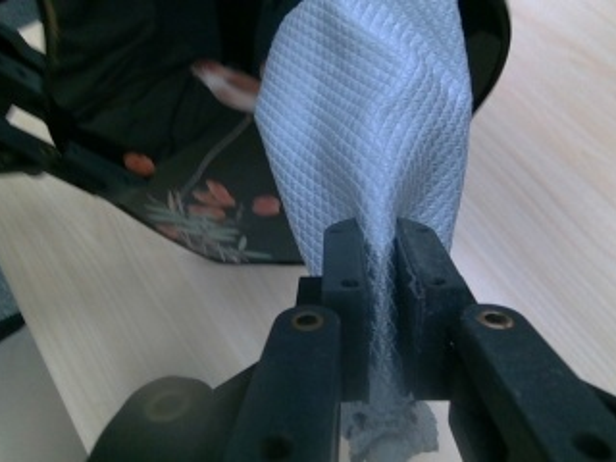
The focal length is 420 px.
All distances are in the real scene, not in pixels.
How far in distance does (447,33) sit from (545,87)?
31.3 centimetres

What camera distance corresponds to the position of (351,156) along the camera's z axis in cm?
9.5

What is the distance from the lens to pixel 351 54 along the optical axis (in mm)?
98

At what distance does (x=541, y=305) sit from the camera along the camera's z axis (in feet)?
0.93

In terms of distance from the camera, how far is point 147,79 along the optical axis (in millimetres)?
166

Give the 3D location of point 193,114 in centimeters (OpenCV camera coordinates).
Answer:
(-4.8, -4.9, 17.9)

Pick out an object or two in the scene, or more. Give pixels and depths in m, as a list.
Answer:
- light waffle-weave fabric (364, 124): 0.094 m

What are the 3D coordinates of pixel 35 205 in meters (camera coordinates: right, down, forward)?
(-0.214, -0.021, 0.344)

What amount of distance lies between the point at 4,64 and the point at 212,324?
187 millimetres

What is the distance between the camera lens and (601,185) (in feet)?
1.02

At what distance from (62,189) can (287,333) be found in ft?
1.13

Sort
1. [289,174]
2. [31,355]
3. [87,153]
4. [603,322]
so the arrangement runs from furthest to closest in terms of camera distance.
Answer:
[31,355]
[603,322]
[87,153]
[289,174]

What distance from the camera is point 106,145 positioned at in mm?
196

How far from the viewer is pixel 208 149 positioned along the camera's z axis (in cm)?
19.6

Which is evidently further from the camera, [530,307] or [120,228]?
[120,228]

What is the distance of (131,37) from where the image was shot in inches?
5.93

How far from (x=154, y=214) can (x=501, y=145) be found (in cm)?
26.6

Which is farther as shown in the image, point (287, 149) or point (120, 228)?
point (120, 228)
